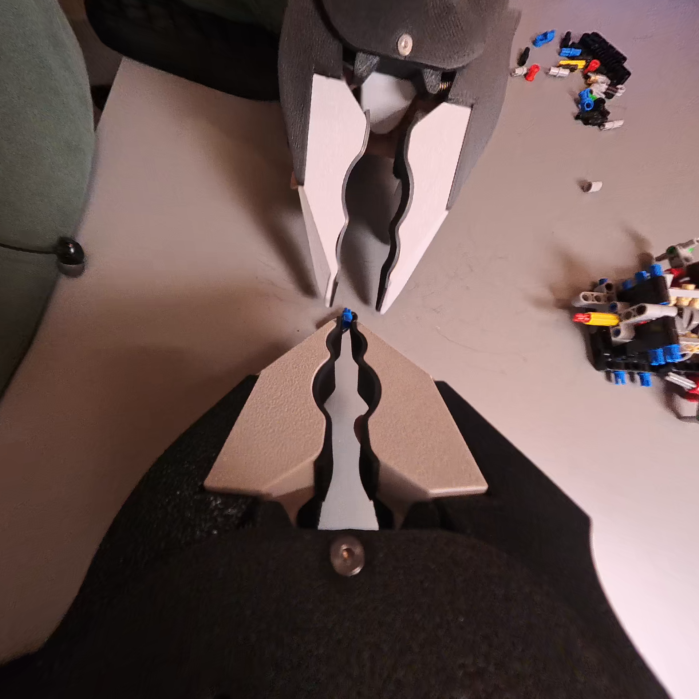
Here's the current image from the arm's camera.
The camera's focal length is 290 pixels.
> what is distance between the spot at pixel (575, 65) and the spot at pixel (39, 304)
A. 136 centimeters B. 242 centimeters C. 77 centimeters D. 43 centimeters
D.
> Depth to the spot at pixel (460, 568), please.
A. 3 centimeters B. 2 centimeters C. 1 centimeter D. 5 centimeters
D.
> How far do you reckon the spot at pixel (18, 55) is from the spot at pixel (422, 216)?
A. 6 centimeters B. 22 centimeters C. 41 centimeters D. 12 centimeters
B.
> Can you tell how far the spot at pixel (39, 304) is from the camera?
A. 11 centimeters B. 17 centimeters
B.
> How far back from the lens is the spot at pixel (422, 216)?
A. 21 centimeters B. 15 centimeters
B.
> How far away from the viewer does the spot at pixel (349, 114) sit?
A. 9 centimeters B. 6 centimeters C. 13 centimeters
C.
